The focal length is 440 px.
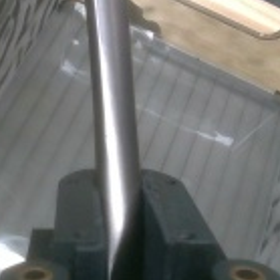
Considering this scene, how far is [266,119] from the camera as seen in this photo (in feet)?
0.864

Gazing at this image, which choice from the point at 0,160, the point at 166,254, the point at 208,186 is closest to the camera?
the point at 166,254

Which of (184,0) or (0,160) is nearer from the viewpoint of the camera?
(0,160)

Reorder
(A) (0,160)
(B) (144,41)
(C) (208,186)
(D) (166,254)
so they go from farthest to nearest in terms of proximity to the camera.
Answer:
(B) (144,41), (C) (208,186), (A) (0,160), (D) (166,254)

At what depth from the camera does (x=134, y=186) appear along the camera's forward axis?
0.093 m

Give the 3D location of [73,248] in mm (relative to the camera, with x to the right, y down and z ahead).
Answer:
(-11, 19, 73)

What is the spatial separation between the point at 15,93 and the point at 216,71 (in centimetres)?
11.9

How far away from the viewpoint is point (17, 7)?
0.621 ft

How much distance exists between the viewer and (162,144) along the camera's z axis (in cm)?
23.8

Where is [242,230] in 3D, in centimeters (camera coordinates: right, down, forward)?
(5.1, 4.6, 22.7)

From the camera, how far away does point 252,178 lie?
0.243 m

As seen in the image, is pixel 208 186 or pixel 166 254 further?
pixel 208 186

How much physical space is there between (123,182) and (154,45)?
0.186 meters

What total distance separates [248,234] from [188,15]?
0.397ft

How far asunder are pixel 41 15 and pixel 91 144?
7.3 centimetres

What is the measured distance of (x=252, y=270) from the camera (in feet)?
0.239

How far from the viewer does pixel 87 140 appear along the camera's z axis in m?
0.225

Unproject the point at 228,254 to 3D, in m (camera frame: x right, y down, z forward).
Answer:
(0.042, 0.056, 0.218)

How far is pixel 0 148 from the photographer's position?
20.6cm

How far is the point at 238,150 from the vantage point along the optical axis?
24.9 cm

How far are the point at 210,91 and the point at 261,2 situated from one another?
0.178 ft

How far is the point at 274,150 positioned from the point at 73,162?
0.114 m
